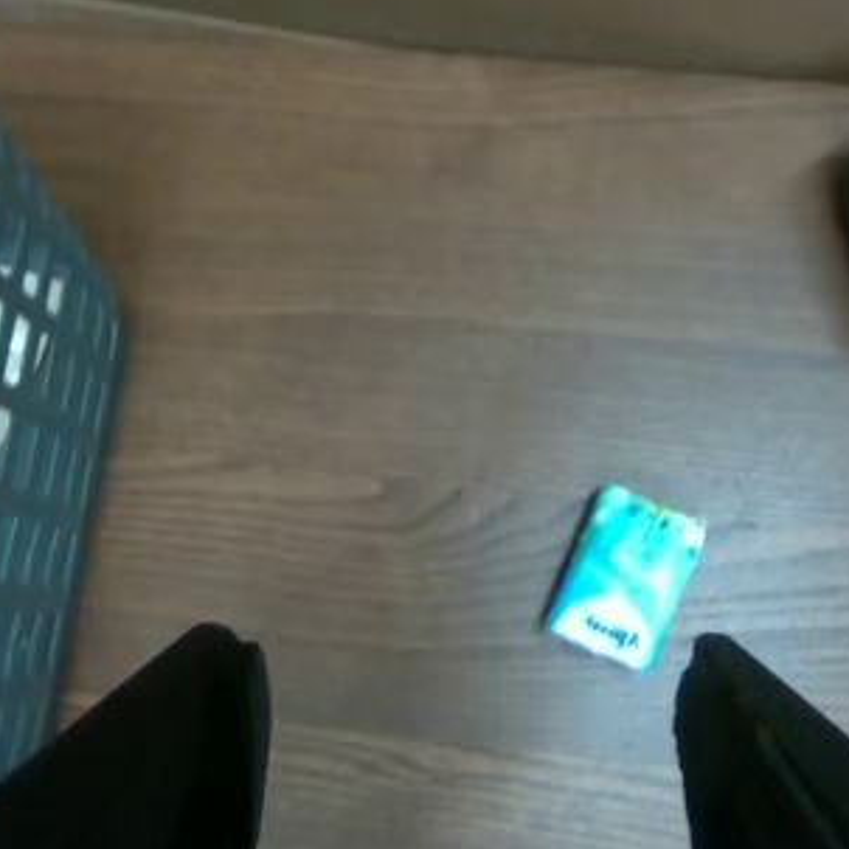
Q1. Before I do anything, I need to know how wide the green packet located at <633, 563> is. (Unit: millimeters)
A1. roughly 51 mm

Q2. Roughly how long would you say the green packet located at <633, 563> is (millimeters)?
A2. roughly 75 mm

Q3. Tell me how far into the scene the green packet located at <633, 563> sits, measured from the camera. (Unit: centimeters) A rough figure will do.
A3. roughly 42 cm

